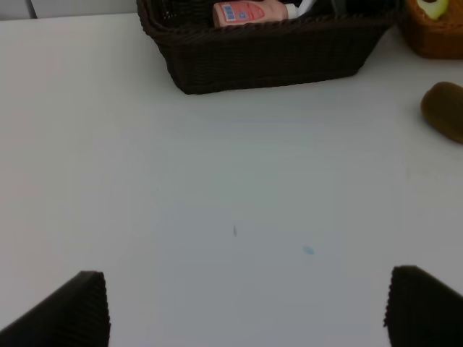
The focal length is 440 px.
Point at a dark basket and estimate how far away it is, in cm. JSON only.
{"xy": [268, 58], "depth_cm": 50.9}
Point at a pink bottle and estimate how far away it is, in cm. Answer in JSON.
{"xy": [249, 13], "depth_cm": 57.6}
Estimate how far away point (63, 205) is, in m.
0.438
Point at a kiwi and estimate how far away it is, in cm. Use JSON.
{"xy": [445, 109], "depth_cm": 49.8}
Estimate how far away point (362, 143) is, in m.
0.508
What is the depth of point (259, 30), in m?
0.461
